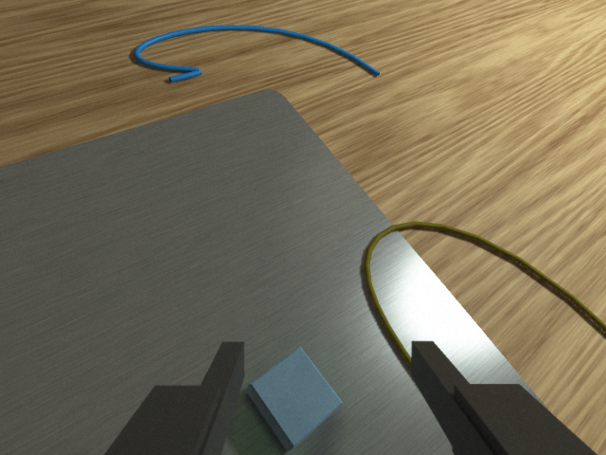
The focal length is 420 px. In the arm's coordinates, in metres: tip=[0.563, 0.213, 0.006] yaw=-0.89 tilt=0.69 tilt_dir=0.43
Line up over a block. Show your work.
Block: pixel (294, 398)
Where the gripper would land, going straight down: (306, 379)
Error right in the image ≈ -0.006 m
Error up in the image ≈ -0.008 m
Image right, in the arm's axes = (cos(yaw), sin(yaw)) = (cos(-0.89), sin(-0.89)) = (0.629, -0.777)
Image up, in the arm's axes = (-sin(yaw), cos(yaw)) = (0.777, 0.629)
Move = error right × image right + error up × image up = -0.006 × (0.629, -0.777) + (-0.008) × (0.777, 0.629) = (-0.010, 0.000) m
Goal = tip + move = (0.563, 0.213) + (-0.010, 0.000) = (0.553, 0.213) m
Distance to move = √((-0.010)² + 0.000²) = 0.010 m
Already lined up (within 0.02 m)? 0.010 < 0.02, so yes
